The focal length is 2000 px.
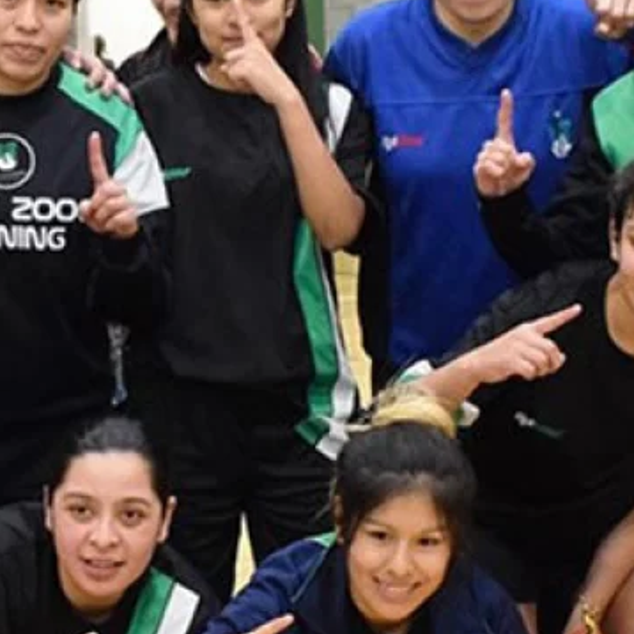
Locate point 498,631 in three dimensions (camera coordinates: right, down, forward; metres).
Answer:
(0.29, 0.49, 3.11)

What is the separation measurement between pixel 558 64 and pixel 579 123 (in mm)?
115

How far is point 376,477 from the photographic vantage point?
3.02m

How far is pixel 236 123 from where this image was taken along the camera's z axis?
354 centimetres

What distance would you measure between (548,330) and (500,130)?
1.27 ft

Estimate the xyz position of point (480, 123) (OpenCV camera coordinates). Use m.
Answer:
(0.29, -0.35, 3.59)

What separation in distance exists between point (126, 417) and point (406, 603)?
0.61 m

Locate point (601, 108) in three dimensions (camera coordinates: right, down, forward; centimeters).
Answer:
(49, -36, 346)

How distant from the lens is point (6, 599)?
10.1ft

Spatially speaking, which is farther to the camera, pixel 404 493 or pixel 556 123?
pixel 556 123

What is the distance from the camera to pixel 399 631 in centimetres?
313

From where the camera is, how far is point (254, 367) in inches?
138

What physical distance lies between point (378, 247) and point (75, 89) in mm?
627

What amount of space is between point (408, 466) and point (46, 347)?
0.74 meters

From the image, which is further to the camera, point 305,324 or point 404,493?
point 305,324

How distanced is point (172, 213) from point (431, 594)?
85cm

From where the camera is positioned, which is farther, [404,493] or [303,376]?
[303,376]

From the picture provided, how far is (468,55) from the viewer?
3645 millimetres

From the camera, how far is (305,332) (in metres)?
3.58

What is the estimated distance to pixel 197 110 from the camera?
3.55m

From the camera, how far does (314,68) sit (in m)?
3.62
